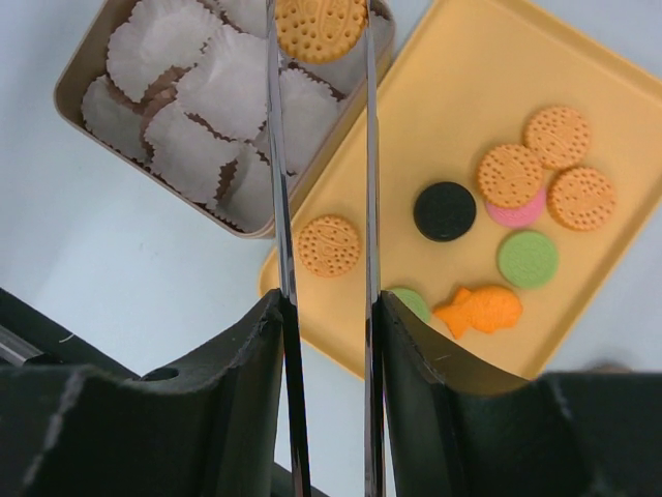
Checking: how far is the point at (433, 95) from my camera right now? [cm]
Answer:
31.4 centimeters.
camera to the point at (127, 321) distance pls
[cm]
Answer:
34.0 centimeters.
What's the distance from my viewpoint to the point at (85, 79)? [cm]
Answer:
30.0 centimeters.
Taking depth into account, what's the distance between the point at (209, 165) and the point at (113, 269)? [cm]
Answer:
12.8 centimeters.
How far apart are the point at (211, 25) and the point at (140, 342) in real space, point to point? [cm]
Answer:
26.5 centimeters.
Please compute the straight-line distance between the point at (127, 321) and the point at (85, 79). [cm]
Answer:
19.3 centimeters.
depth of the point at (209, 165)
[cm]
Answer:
30.4 centimeters.
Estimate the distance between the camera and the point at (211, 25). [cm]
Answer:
31.7 centimeters.
